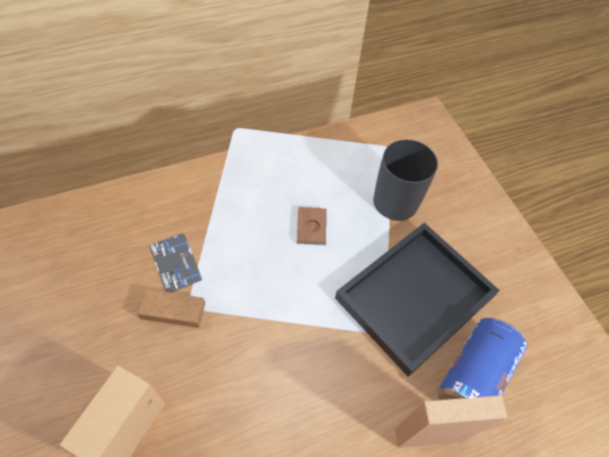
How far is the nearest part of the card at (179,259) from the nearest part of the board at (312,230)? 0.147 m
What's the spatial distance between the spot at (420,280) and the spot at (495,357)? 0.155 m
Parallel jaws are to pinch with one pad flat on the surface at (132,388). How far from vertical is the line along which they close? 0 deg
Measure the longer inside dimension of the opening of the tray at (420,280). 0.162 m
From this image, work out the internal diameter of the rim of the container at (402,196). 0.077 m
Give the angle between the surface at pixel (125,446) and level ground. 90 deg
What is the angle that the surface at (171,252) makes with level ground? 0 deg
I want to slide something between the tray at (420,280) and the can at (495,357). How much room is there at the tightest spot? 0.011 m
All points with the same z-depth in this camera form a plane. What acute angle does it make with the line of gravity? 58 deg
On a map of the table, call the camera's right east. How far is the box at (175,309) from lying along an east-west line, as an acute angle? 8 deg
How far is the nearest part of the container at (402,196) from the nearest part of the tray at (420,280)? 0.025 m
